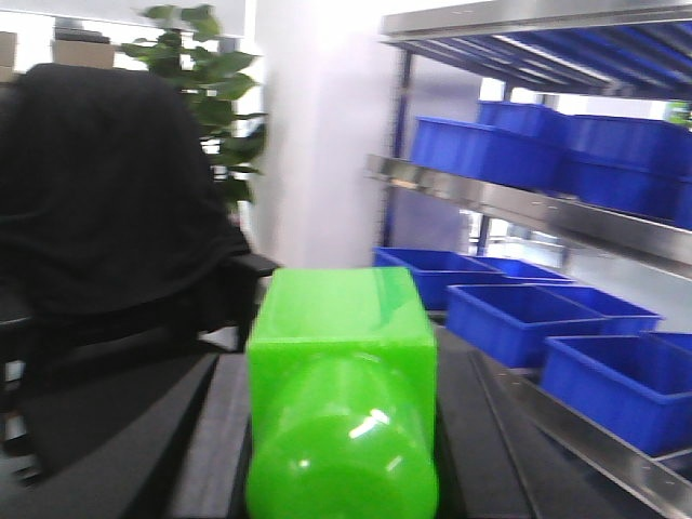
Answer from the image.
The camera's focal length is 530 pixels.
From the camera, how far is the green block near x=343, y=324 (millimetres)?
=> 89 millimetres
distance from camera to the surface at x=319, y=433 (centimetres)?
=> 7.4 centimetres
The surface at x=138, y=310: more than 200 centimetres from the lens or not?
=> No
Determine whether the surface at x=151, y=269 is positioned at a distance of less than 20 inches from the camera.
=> No
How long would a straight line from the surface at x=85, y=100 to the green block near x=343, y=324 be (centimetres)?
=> 143.8 centimetres
